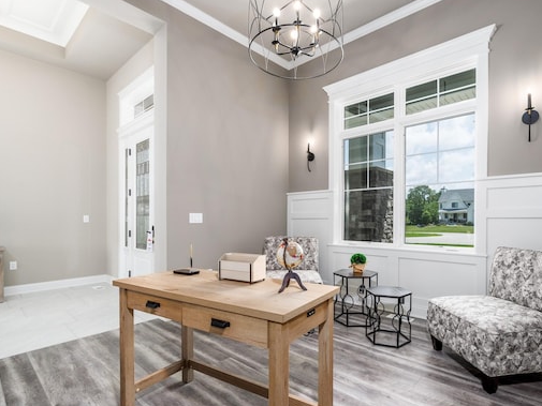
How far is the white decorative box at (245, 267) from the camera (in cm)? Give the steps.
Edges: (217, 266), (266, 269)
Real size ~ 27.5 cm
Size in pixels = sqrt((266 - 217)**2 + (269 - 266)**2) = 49 px
Focal length ~ 300 px
Depth = focal length * real size / size in pixels = 300 * 27.5 / 49 = 168.4 cm
